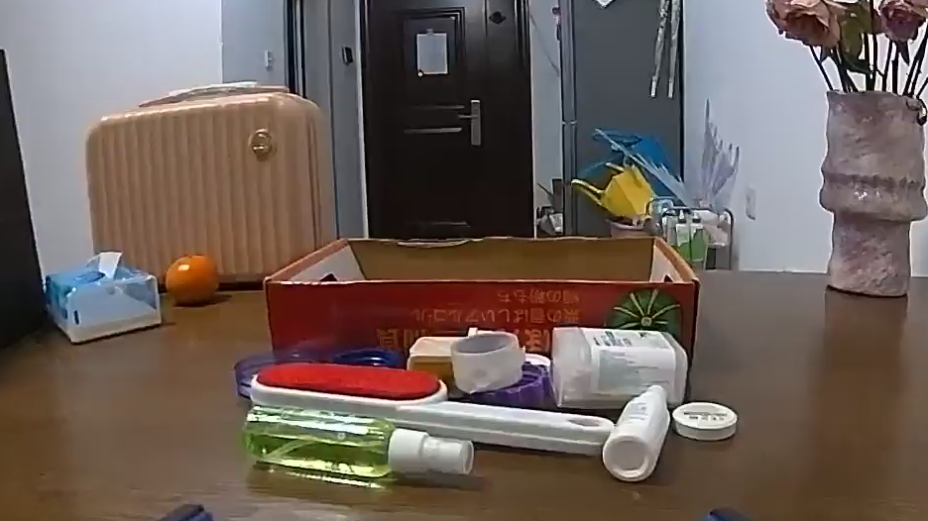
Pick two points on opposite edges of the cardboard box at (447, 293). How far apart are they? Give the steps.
Actual size ≈ 32.3 cm
Edge pixels: (265, 293), (697, 295)
Size in pixels = √((697 − 265)² + (295 − 293)²) = 432 px
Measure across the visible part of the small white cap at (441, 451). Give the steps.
Actual size ≈ 4.3 cm
Edge pixels: (389, 451), (473, 451)
Size in pixels = 473 − 389 = 84 px
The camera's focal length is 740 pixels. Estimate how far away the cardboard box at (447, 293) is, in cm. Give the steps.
Depth = focal length × actual size ÷ size in pixels = 740 × 32.3 ÷ 432 = 55.3 cm
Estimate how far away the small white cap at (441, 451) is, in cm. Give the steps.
Depth = focal length × actual size ÷ size in pixels = 740 × 4.3 ÷ 84 = 37.9 cm
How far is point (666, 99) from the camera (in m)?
3.131
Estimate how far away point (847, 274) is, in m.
0.784
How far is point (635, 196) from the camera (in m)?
2.853
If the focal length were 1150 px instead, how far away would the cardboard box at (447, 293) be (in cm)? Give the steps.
Depth = focal length × actual size ÷ size in pixels = 1150 × 32.3 ÷ 432 = 86.0 cm
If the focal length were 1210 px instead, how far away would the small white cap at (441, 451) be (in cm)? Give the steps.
Depth = focal length × actual size ÷ size in pixels = 1210 × 4.3 ÷ 84 = 61.9 cm
